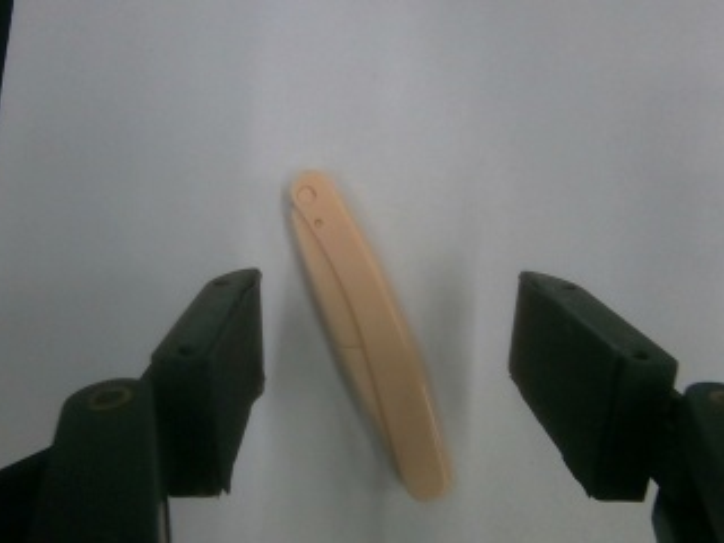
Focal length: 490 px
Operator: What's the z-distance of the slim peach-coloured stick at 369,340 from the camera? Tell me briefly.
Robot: The slim peach-coloured stick at 369,340 sits about 113 mm away.
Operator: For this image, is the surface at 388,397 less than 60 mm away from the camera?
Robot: no
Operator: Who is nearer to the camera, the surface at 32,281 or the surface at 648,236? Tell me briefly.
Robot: The surface at 32,281, by the look of it.
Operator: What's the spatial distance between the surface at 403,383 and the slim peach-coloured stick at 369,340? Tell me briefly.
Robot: Around 13 mm, point to point.
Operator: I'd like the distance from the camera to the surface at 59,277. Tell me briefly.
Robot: It's about 114 mm away.
